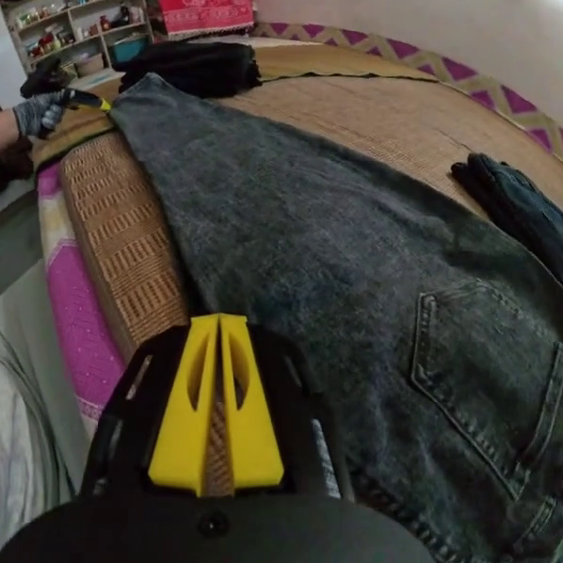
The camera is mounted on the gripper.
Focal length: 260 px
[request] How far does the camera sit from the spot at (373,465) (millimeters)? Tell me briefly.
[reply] The z-distance from the camera to the spot at (373,465) is 130 mm.
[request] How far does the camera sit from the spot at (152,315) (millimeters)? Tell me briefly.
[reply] The z-distance from the camera to the spot at (152,315) is 194 mm.
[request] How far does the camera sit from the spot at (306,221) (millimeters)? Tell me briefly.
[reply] The z-distance from the camera to the spot at (306,221) is 260 mm.
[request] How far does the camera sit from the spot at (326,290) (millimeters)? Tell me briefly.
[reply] The z-distance from the camera to the spot at (326,290) is 210 mm.
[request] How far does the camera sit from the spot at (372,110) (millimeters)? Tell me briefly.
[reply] The z-distance from the camera to the spot at (372,110) is 546 mm.
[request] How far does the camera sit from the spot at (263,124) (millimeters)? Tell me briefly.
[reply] The z-distance from the camera to the spot at (263,124) is 419 mm.
